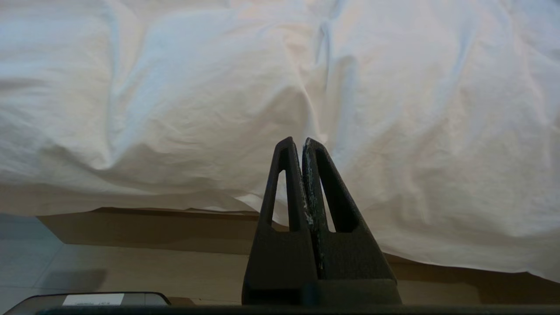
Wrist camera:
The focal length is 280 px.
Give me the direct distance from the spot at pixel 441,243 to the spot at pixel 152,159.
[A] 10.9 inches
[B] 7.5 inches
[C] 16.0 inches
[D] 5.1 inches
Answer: [C]
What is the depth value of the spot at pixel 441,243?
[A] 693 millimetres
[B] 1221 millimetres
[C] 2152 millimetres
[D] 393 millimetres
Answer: [D]
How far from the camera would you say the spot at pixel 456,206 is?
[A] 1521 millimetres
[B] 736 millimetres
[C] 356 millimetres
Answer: [C]
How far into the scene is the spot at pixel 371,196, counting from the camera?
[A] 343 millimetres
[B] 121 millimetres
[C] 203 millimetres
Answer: [A]
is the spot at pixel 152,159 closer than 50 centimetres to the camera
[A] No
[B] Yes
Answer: [B]
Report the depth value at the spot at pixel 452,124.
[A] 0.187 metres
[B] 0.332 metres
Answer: [B]
